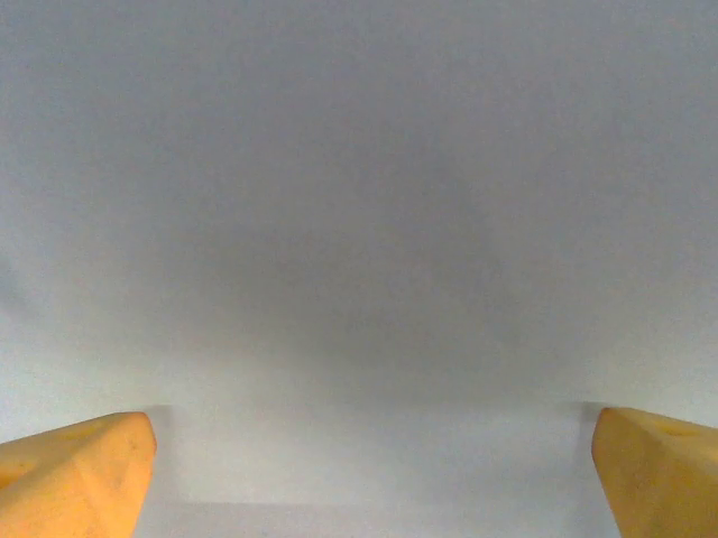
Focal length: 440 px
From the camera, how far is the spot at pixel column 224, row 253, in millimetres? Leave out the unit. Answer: 91
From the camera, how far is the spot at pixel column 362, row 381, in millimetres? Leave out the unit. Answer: 100
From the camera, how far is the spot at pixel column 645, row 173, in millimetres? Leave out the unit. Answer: 83
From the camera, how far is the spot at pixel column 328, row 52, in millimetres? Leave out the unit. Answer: 78
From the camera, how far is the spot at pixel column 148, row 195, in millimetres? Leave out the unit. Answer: 88
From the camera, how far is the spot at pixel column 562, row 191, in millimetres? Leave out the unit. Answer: 85
